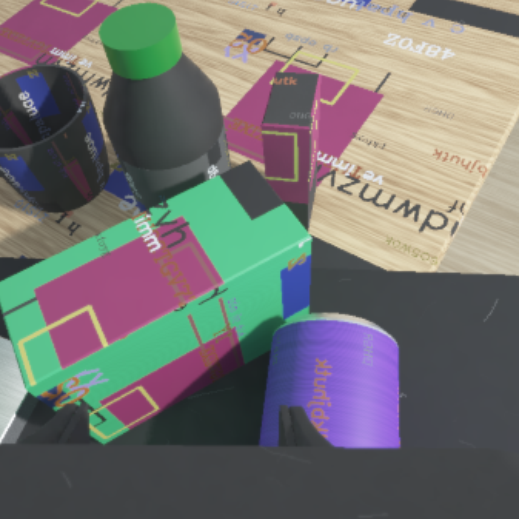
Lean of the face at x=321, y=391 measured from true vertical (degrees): 80
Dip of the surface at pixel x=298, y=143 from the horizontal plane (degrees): 90
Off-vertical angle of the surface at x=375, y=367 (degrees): 55
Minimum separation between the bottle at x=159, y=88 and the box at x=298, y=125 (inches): 0.7
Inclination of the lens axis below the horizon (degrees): 58
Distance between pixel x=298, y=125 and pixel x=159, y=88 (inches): 2.4
